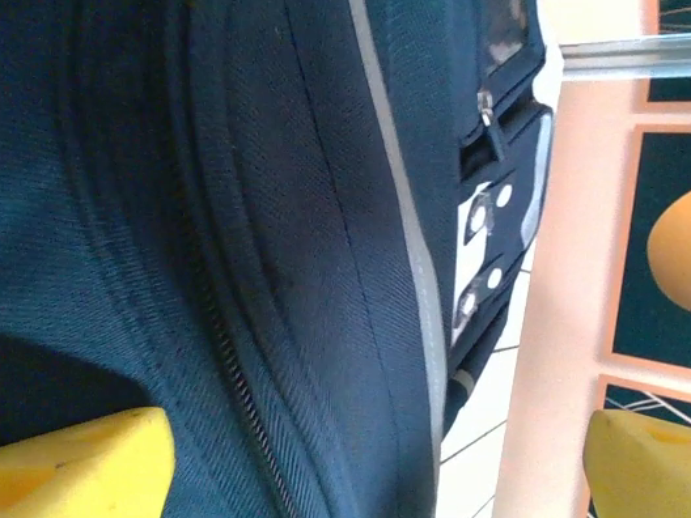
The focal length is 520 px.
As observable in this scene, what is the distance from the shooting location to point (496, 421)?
64.7 cm

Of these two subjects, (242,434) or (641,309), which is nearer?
(242,434)

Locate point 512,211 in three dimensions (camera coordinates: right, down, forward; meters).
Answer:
(0.105, -0.030, 0.321)

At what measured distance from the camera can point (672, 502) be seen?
0.068 m

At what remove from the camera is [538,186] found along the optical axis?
355mm

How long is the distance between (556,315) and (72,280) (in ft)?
2.385

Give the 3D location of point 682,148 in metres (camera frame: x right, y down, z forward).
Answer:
(0.449, -0.147, 0.660)

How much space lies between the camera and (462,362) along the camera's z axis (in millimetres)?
354

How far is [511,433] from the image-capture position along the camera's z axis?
0.740 metres

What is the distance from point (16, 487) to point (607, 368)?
74.2 cm

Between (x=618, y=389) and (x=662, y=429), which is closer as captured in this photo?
(x=662, y=429)

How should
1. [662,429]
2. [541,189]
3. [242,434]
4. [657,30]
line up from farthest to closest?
1. [657,30]
2. [541,189]
3. [242,434]
4. [662,429]

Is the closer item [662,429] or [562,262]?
[662,429]

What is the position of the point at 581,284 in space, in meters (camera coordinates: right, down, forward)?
(0.331, 0.036, 0.709)

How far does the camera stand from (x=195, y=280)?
0.097 m

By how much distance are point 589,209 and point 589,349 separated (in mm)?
195

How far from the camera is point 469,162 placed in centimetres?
25.0

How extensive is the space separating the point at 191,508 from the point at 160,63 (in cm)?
8.7

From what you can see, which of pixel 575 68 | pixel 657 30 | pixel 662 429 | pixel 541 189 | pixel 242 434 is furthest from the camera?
pixel 575 68

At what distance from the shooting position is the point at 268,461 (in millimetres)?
110

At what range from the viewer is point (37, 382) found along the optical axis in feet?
0.289

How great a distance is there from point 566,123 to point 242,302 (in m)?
0.750
